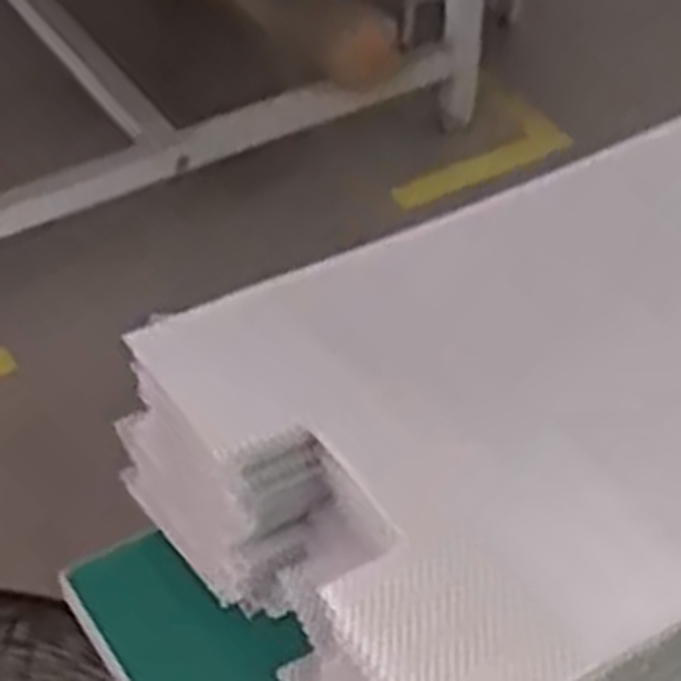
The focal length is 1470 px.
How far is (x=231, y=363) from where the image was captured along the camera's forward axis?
631mm

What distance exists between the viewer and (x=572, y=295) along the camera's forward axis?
2.221ft

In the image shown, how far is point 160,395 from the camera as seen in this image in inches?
25.83

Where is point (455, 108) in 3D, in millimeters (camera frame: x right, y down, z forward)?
(155, -308, 1984)

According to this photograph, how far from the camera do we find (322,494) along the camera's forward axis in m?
0.631

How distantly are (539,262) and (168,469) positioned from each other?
0.637ft

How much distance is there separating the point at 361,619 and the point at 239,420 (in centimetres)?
10.7

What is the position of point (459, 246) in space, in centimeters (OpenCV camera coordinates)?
(5.4, -4.2, 67.4)

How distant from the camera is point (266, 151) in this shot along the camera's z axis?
1.875m

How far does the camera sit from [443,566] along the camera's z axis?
560mm

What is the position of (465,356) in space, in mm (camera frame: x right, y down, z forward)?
(56, 7, 662)

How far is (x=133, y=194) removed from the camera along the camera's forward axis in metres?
1.814

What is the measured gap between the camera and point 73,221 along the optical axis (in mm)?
1815

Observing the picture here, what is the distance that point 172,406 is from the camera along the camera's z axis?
651mm
